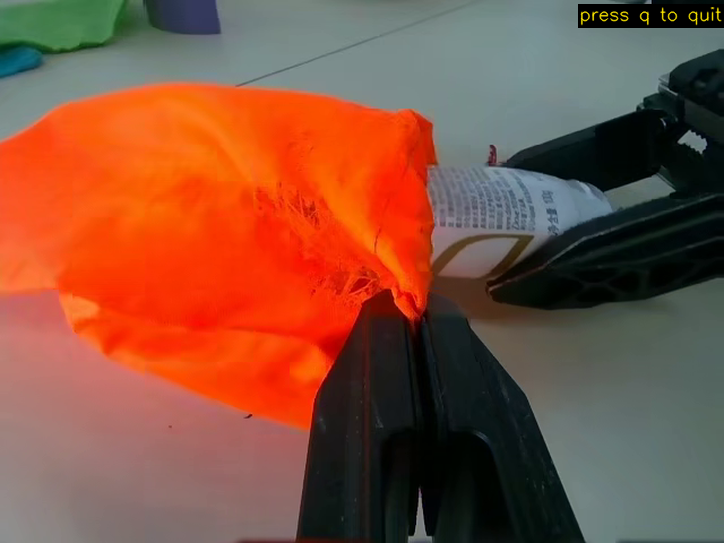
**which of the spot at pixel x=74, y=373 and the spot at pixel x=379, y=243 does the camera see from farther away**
The spot at pixel x=74, y=373.

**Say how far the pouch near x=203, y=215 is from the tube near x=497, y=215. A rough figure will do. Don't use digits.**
Eight centimetres.

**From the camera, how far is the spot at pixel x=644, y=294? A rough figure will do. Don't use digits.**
Thirteen centimetres.

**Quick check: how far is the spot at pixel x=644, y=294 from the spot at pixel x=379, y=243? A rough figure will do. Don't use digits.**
Nine centimetres.

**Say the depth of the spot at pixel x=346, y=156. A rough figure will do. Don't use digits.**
Ten centimetres.

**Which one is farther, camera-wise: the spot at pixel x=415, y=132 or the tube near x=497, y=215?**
The tube near x=497, y=215.

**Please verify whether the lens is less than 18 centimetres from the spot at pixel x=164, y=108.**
Yes.

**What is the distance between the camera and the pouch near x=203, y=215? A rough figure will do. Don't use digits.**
Twelve centimetres.

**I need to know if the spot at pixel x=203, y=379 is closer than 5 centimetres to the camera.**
No.

